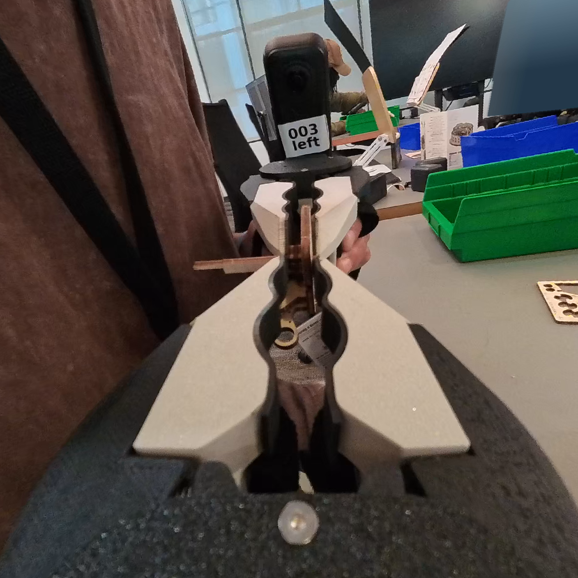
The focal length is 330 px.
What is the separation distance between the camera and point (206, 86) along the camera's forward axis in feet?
15.913

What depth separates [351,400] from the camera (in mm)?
72

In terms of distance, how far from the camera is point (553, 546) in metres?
0.048

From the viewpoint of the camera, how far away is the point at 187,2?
4482mm

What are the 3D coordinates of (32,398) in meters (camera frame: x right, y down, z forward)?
(-0.094, 0.041, 0.127)

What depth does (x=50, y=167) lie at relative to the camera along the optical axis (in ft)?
0.480

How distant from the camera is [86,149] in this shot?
0.561 ft

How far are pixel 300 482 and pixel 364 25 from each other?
5.576 m

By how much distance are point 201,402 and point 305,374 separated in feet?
0.878

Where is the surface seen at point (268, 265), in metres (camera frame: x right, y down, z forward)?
(-0.007, -0.009, 0.125)

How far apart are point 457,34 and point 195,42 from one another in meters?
4.026

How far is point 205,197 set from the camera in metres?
0.251

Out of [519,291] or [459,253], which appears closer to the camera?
[519,291]

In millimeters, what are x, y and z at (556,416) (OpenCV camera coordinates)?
(209, 99, 246)

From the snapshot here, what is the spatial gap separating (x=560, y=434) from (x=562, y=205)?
0.339 metres

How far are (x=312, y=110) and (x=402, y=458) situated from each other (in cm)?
25.8

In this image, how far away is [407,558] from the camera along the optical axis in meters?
0.044

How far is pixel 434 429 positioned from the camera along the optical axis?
0.213 feet

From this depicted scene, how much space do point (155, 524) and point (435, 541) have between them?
4.1 centimetres
